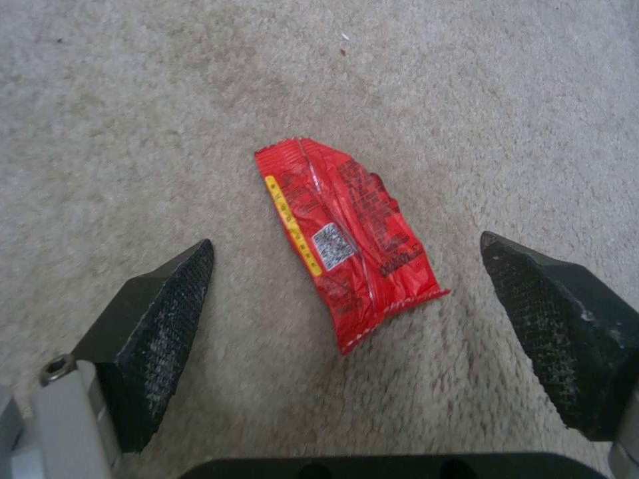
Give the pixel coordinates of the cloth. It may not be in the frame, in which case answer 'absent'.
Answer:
absent
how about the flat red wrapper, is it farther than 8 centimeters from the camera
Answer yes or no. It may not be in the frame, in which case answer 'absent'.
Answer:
Yes.
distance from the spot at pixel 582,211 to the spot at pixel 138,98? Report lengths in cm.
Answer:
Around 25.2 centimeters.
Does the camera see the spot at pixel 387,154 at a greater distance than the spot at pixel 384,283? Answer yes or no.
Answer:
Yes.
